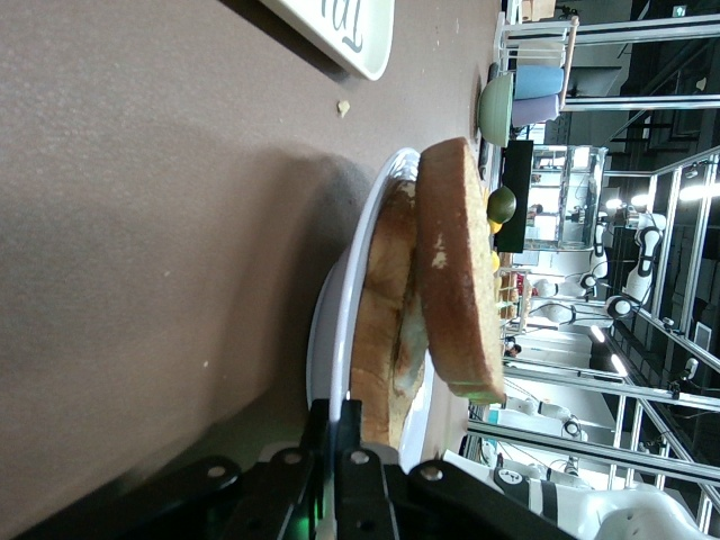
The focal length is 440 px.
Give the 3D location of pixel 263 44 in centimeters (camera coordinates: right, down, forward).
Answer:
(-3.4, -7.9, 14.8)

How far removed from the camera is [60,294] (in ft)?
0.289

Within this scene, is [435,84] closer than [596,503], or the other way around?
[435,84]

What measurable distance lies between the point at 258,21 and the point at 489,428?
142.1 cm

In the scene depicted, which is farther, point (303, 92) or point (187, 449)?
point (303, 92)

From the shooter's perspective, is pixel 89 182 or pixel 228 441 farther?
pixel 228 441

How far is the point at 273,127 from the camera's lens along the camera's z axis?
15.9 centimetres

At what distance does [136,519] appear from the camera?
0.092 metres

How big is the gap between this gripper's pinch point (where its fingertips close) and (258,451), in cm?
3.2

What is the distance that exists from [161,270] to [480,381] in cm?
11.5

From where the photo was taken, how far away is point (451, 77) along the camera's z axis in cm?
51.0

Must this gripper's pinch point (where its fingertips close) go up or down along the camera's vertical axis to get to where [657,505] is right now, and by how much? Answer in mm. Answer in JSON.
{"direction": "down", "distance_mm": 278}

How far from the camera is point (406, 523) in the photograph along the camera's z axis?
109 millimetres

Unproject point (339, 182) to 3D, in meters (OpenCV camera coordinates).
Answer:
(-0.012, -0.047, 0.222)

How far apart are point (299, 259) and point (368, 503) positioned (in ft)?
0.375

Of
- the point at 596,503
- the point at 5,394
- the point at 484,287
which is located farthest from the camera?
the point at 596,503

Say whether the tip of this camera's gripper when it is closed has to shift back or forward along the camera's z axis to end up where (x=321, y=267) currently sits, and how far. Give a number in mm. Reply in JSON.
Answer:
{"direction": "forward", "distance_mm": 46}

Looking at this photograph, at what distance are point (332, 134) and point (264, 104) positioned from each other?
2.38 inches

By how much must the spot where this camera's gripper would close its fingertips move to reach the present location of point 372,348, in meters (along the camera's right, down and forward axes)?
(0.014, -0.032, 0.018)

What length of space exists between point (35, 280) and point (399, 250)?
124mm

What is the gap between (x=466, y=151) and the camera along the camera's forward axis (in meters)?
0.178

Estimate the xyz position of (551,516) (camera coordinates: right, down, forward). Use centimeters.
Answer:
(27.9, 35.9, 64.1)

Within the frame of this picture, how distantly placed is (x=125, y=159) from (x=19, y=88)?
0.024m

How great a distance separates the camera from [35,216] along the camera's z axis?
82mm

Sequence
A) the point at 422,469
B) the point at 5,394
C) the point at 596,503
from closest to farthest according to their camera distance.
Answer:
the point at 5,394, the point at 422,469, the point at 596,503

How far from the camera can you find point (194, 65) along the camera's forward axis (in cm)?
11.8

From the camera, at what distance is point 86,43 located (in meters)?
0.089
